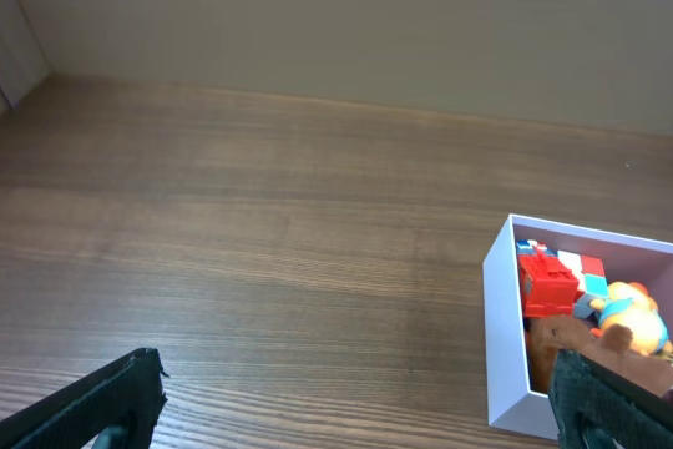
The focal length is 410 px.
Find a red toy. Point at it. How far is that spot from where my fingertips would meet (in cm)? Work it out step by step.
Where the fingertips would meet: pixel (354, 369), depth ≈ 9.5 cm
Red toy: pixel (547, 280), depth ≈ 37.6 cm
Forward = object depth − fingertip depth = 37.6 − 9.5 = 28.1 cm
Right of the fingertips ≈ 17.8 cm
Down from the fingertips ≈ 1.7 cm
Total distance = √(forward² + right² + down²) = √(28.1² + 17.8² + 1.7²) = 33.3 cm
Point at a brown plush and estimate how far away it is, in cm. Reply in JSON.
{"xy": [558, 332], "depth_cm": 36.4}
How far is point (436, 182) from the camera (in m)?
0.584
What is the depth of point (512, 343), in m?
0.351
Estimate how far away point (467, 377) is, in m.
0.402
